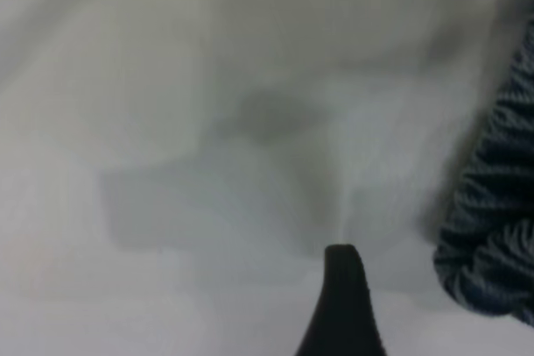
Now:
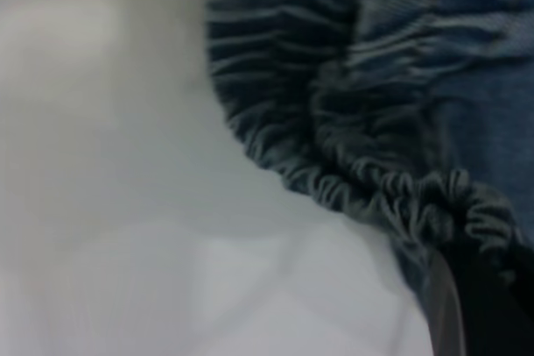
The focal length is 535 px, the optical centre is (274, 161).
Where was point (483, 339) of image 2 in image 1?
on the gripper
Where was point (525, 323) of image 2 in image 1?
on the gripper
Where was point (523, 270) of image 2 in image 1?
on the gripper
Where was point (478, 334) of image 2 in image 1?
on the gripper
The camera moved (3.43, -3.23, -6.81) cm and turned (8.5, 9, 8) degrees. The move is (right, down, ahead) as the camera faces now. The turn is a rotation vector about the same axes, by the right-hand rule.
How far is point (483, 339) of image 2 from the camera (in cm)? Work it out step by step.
Same point in image 1: it moves with the camera, so can't triangulate
Depth by eye ≈ 8.7 cm
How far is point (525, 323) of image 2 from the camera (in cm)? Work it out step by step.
Same point in image 1: it moves with the camera, so can't triangulate
Depth by eye ≈ 10.2 cm
